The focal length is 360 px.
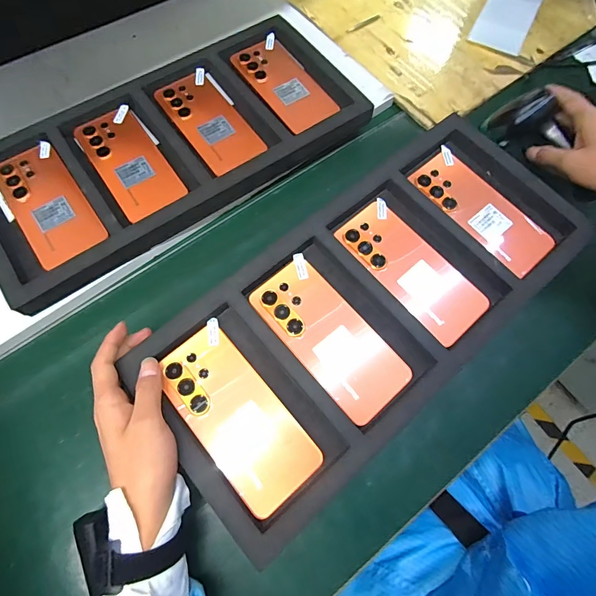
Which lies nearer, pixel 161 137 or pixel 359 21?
pixel 161 137

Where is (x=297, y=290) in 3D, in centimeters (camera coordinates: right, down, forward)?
(-0.1, -0.7, 38.0)

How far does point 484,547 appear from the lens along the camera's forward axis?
328 mm

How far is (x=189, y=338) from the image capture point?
14.11 inches

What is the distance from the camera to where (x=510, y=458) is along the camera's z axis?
1.515 ft

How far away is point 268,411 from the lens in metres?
0.34

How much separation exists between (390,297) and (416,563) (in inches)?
11.71

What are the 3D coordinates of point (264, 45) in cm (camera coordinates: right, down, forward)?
(-4.8, -36.5, 52.4)

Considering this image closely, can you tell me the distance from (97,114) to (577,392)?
4.299 feet

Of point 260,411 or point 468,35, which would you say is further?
point 468,35

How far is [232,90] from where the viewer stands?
49.8cm

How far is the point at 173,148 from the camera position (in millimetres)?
459

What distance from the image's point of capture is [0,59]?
0.52m

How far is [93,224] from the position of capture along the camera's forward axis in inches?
16.52

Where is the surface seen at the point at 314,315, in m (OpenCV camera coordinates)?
(0.017, 0.018, 0.372)

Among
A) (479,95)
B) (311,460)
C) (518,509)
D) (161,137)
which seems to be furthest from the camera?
(479,95)

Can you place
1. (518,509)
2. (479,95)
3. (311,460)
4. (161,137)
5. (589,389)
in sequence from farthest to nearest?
(589,389), (479,95), (161,137), (518,509), (311,460)

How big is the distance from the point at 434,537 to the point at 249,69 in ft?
2.10

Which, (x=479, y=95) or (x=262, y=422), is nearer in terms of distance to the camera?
(x=262, y=422)

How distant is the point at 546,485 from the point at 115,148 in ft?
2.28

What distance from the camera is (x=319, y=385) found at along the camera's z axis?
34.7 cm

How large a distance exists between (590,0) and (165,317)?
2.841 feet

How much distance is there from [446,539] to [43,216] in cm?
58.7
